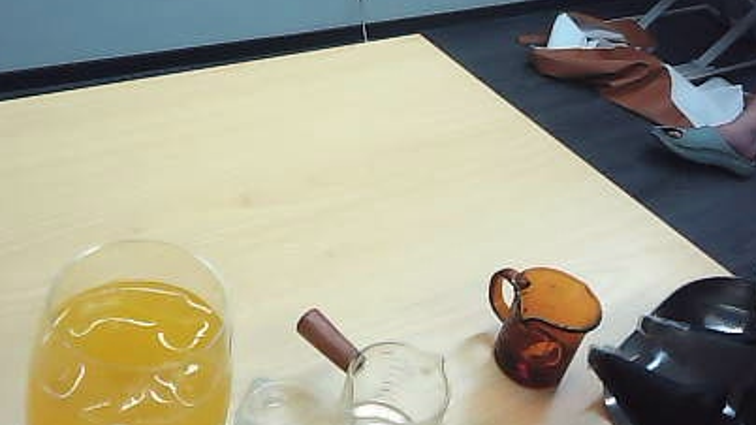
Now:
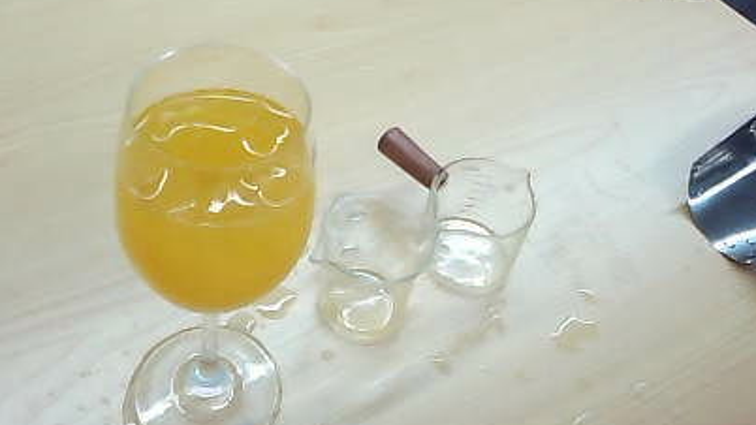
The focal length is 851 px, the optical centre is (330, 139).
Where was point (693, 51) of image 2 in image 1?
[596, 237]
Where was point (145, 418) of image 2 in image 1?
out of view
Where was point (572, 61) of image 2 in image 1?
[485, 243]
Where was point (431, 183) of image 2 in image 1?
[348, 367]
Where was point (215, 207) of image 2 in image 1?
[129, 405]
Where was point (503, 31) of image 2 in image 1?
[419, 212]
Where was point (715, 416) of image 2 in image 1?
out of view
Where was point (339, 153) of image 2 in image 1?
[258, 333]
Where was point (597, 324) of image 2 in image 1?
out of view
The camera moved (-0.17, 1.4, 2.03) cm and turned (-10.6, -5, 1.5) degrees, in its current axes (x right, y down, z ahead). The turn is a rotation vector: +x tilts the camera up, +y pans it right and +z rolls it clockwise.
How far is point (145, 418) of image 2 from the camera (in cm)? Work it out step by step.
Same point in image 1: out of view, so can't triangulate
Estimated depth: about 42.3 cm
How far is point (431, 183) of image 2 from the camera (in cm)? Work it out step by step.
Same point in image 1: (348, 367)
Lens distortion: small
Corrected for the turn = (348, 367) rotated by (10.6, 5, -1.5) degrees = (425, 204)
Shift in y = 204 - 183 = 21 px
Pixels from centre = 204 - 139 = 65 px
Depth = (focal length * move down - pixels from centre * move ahead) / shift = (851 * 1.4 - 65 * 2.03) / 21 = (1191.4 - 131.95) / 21 = 1059.45 / 21 = 50.5 cm
